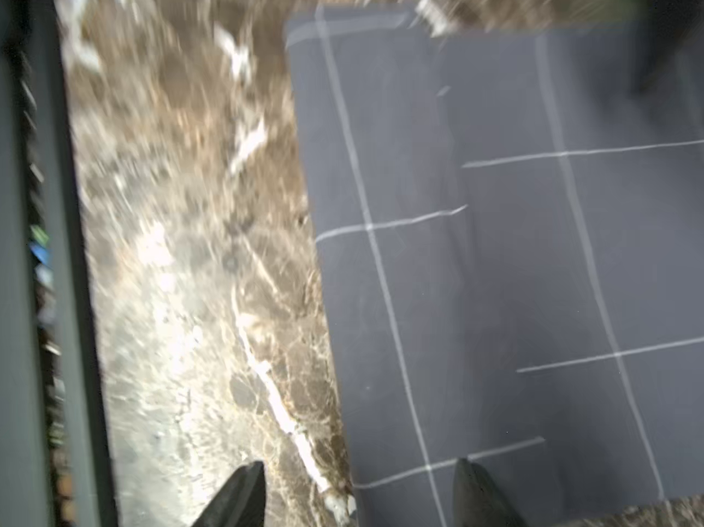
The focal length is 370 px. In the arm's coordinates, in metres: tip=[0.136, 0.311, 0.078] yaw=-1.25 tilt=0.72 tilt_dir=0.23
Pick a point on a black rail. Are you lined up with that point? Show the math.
Black rail: at (22, 272)
Spot straight below the gripper: (344, 434)
Error right in the picture ≈ -0.138 m
Error up in the picture ≈ 0.061 m
Picture right, in the arm's axes = (cos(yaw), sin(yaw)) = (cos(-1.25), sin(-1.25)) = (0.315, -0.949)
Picture up, in the arm's axes = (-sin(yaw), cos(yaw)) = (0.949, 0.315)
Move = error right · picture right + error up · picture up = -0.138 · (0.315, -0.949) + 0.061 · (0.949, 0.315) = (0.014, 0.150) m
Target = tip + move = (0.136, 0.311) + (0.014, 0.150) = (0.150, 0.461) m
Length of the move = √(0.014² + 0.150²) = 0.151 m
Lined up (within 0.02 m)? 0.151 ≥ 0.02, so no
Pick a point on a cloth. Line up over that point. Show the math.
Cloth: at (658, 250)
Spot straight below the gripper: (344, 434)
Error right in the picture ≈ 0.155 m
Error up in the picture ≈ 0.079 m
Picture right, in the arm's axes = (cos(yaw), sin(yaw)) = (cos(-1.25), sin(-1.25)) = (0.315, -0.949)
Picture up, in the arm's axes = (-sin(yaw), cos(yaw)) = (0.949, 0.315)
Move = error right · picture right + error up · picture up = 0.155 · (0.315, -0.949) + 0.079 · (0.949, 0.315) = (0.124, -0.122) m
Target = tip + move = (0.136, 0.311) + (0.124, -0.122) = (0.260, 0.189) m
Length of the move = √(0.124² + (-0.122)²) = 0.174 m
Already lined up (within 0.02 m)? 0.174 ≥ 0.02, so no
